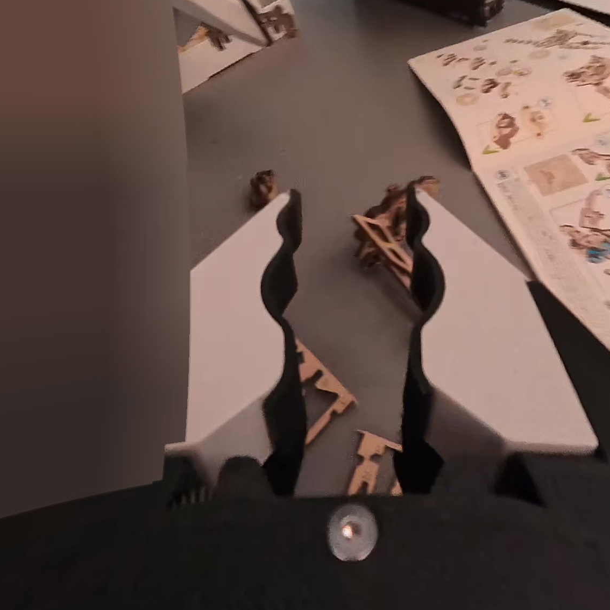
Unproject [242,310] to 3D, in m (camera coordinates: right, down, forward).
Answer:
(-0.012, 0.000, 0.090)

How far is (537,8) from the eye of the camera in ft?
1.047

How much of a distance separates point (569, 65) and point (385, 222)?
194 millimetres

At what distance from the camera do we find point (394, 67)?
0.337 meters

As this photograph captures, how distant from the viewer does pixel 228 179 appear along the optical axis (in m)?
0.330

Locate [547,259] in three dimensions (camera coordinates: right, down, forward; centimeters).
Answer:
(12.9, -2.5, 21.6)

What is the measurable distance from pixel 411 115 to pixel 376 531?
1.010 ft

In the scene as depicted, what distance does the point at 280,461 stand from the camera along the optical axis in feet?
0.705

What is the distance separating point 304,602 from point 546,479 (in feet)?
0.113

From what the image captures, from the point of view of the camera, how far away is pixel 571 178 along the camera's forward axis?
0.231 metres

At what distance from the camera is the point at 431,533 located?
0.177ft

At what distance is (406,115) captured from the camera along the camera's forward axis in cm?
30.4

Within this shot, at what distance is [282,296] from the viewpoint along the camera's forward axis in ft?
0.358

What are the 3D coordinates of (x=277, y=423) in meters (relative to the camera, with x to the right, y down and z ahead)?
(-0.004, 0.019, 0.078)

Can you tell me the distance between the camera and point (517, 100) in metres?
0.254
